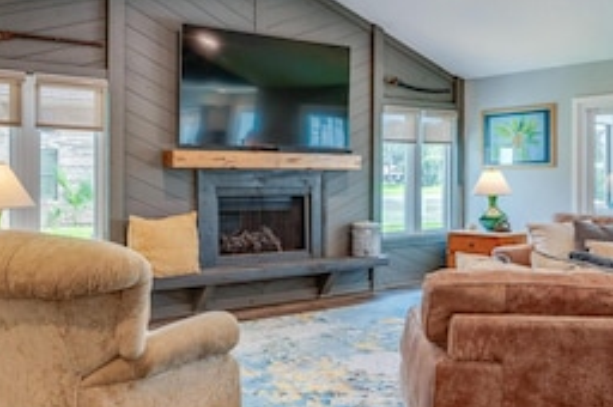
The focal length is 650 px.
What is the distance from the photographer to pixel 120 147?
531cm

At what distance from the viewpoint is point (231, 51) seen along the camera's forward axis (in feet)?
18.7

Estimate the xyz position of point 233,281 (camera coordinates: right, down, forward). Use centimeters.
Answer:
(-61, 65, 552)

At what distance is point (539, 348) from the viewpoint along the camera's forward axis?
2198 mm

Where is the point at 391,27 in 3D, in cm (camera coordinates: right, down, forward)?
(91, -187, 676)

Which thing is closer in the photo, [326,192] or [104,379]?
[104,379]

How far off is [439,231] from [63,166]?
13.7 feet

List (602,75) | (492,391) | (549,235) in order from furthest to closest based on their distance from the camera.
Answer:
(602,75)
(549,235)
(492,391)

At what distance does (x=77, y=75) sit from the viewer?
5116 mm

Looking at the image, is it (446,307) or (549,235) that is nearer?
(446,307)

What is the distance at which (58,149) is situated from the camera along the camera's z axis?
5.14 metres

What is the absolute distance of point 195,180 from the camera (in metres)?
5.67

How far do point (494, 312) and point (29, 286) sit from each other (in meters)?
1.57

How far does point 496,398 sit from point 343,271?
4111 mm

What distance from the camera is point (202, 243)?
18.5ft

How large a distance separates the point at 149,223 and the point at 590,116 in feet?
14.5

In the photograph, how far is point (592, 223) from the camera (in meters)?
5.05

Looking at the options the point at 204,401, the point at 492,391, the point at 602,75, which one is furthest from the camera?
the point at 602,75

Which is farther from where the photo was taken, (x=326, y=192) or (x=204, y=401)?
(x=326, y=192)

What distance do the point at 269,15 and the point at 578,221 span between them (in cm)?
332

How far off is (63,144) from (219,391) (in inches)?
122

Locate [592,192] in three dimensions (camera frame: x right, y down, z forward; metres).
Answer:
(2.89, -0.12, 6.47)

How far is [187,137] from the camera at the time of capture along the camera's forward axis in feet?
18.2
